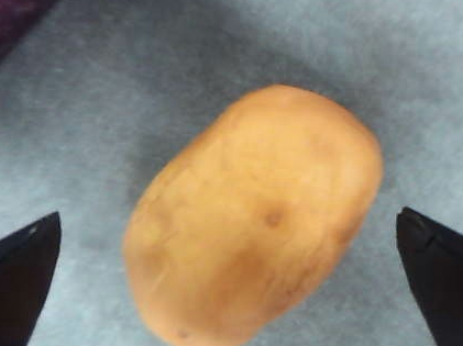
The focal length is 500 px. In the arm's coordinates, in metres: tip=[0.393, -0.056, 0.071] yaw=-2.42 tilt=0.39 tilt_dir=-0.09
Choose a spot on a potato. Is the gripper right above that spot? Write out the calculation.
Potato: pixel (255, 215)
Where the gripper would land: (230, 227)
Offset right in the picture ≈ 0.007 m
Offset up in the picture ≈ 0.003 m
Picture right, in the arm's axes = (cos(yaw), sin(yaw)) = (cos(-2.42), sin(-2.42)) = (-0.751, -0.661)
Picture up, in the arm's axes = (-sin(yaw), cos(yaw)) = (0.661, -0.751)
Move = offset right × picture right + offset up × picture up = 0.007 × (-0.751, -0.661) + 0.003 × (0.661, -0.751) = (-0.003, -0.007) m
Target = tip + move = (0.393, -0.056) + (-0.003, -0.007) = (0.390, -0.063) m
Length of the move = √((-0.003)² + (-0.007)²) = 0.008 m
Lined up (within 0.02 m)? 0.008 < 0.02, so yes
